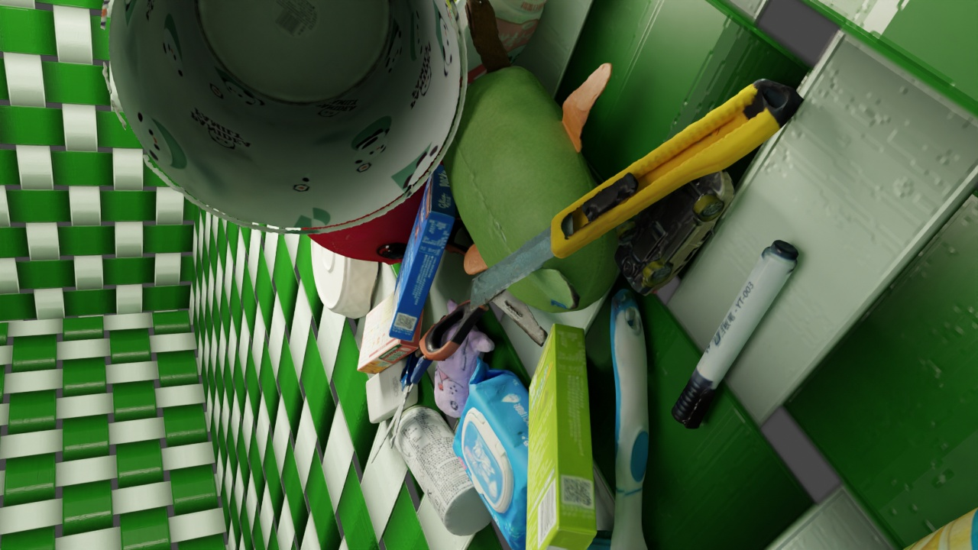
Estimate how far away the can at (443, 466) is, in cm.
70.4
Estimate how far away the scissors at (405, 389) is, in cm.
73.8
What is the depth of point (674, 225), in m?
0.40
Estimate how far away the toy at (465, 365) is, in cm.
67.4
